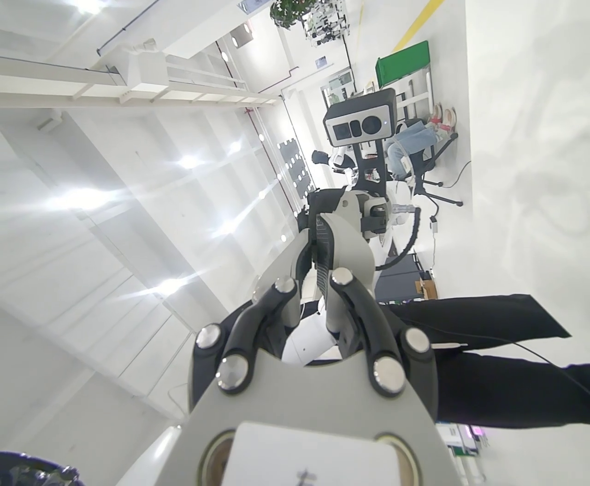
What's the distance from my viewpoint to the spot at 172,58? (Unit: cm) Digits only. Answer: 443.1
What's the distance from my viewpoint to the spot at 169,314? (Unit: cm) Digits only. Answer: 423.0
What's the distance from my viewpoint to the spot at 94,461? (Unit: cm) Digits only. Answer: 293.5
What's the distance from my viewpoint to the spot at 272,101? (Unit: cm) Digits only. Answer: 667.3
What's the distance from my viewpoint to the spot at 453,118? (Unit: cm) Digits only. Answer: 169.9
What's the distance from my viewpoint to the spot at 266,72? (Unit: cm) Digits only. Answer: 613.6
